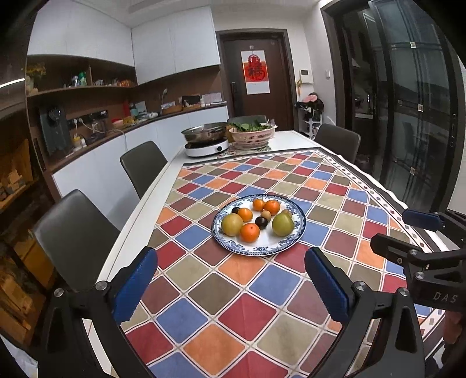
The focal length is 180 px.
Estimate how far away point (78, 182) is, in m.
0.737
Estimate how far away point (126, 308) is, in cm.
6.4
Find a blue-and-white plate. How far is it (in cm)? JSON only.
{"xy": [267, 244], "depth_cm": 35.4}
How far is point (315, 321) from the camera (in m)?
0.201
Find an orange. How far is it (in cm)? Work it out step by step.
Pixel: (250, 231)
Endpoints: (242, 239), (256, 225)
Size in pixels = sqrt((256 - 242)**2 + (239 - 225)**2) = 20 px
Physical size ~ 4.1 cm
Depth = focal length * physical size / size in pixels = 180 * 4.1 / 20 = 36.9 cm
